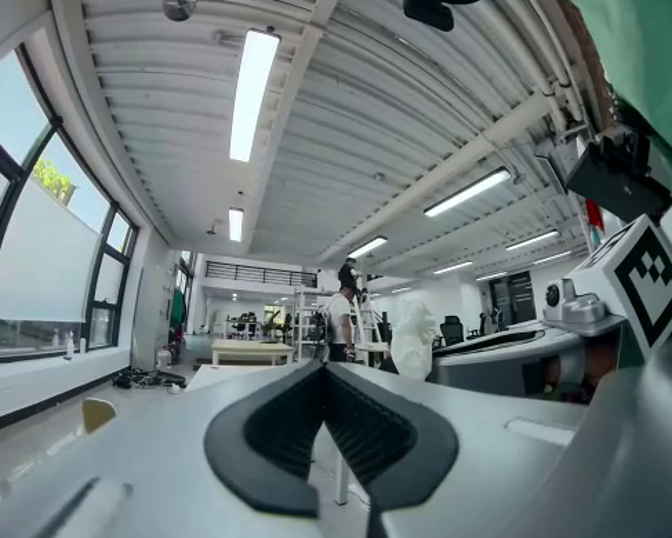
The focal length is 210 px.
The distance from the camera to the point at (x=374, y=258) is 522 cm.
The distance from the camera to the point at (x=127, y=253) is 269 cm.
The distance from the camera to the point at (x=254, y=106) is 121 cm.
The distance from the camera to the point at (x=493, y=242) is 461 cm.
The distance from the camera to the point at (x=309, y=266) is 530 cm.
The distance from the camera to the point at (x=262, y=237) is 444 cm.
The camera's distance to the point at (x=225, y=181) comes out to 251 cm.
